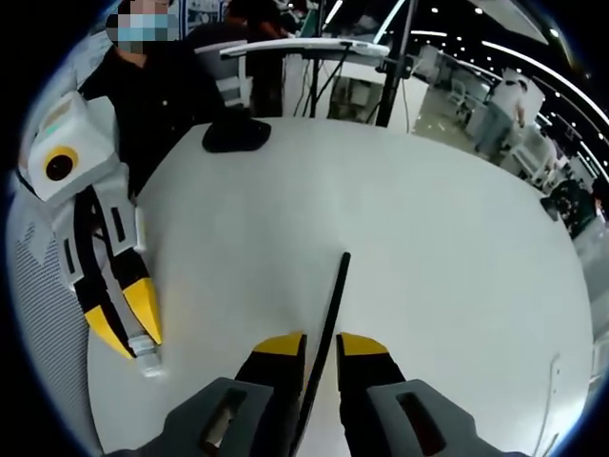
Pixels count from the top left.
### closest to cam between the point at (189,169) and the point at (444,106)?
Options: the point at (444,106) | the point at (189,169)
the point at (189,169)

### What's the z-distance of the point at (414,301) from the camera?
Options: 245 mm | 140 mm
140 mm

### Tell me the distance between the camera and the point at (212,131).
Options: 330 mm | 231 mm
231 mm

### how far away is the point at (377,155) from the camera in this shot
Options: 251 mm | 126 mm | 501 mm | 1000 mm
251 mm

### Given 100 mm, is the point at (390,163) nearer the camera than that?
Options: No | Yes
No

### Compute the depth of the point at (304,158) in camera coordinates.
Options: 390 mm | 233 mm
233 mm

